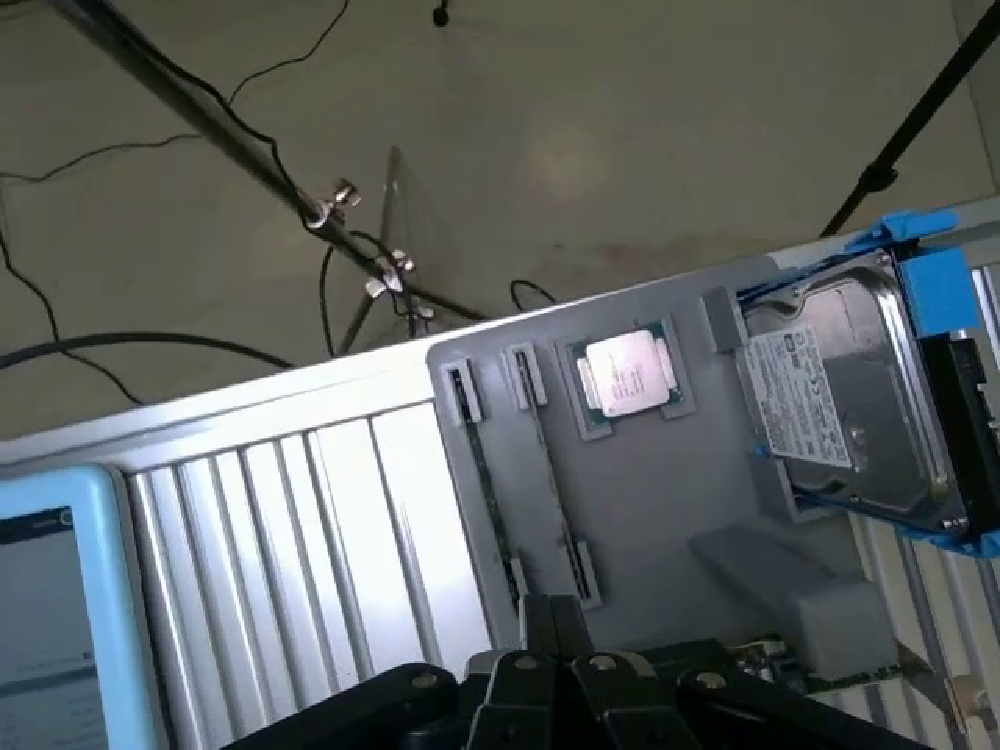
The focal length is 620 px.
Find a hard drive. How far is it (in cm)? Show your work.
Position in the image: (832, 371)
Endpoints: (806, 278), (872, 513)
Size in pixels = √((872 − 806)² + (513 − 278)²) = 244 px
True size ≈ 9.9 cm
Depth = focal length × true size ÷ size in pixels = 620 × 9.9 ÷ 244 = 25.2 cm
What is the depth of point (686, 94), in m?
1.246
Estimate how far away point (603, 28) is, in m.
1.255
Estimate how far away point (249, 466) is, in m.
0.359
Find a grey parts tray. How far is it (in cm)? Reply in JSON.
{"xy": [578, 503], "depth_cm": 34.6}
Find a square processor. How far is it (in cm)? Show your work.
Position in the image: (627, 371)
Endpoints: (582, 384), (671, 361)
Size in pixels = √((671 − 582)² + (384 − 361)²) = 92 px
True size ≈ 5.0 cm
Depth = focal length × true size ÷ size in pixels = 620 × 5.0 ÷ 92 = 33.7 cm
